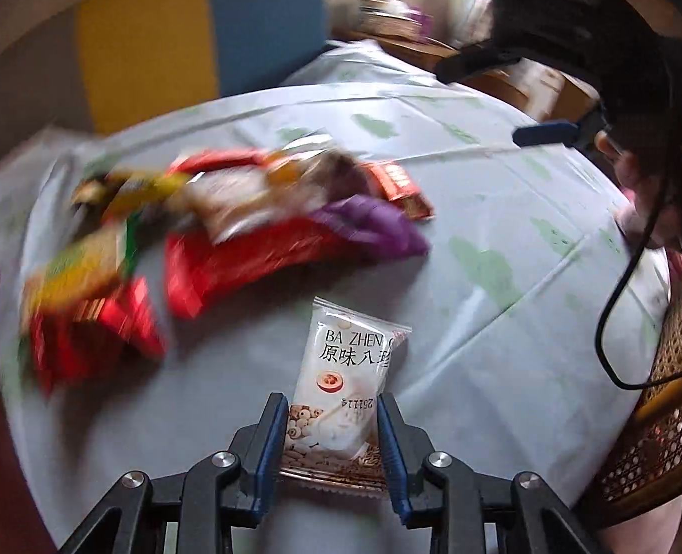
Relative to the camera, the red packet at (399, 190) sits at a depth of 23.3 cm.
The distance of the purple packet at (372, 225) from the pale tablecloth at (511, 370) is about 12.2 cm.
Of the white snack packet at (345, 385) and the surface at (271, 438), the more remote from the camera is the white snack packet at (345, 385).
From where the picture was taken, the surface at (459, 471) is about 6.5 cm away.
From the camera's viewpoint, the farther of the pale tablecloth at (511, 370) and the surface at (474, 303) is the surface at (474, 303).
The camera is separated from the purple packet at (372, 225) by 17.9 cm.
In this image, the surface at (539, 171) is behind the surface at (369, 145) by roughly 5.1 cm.
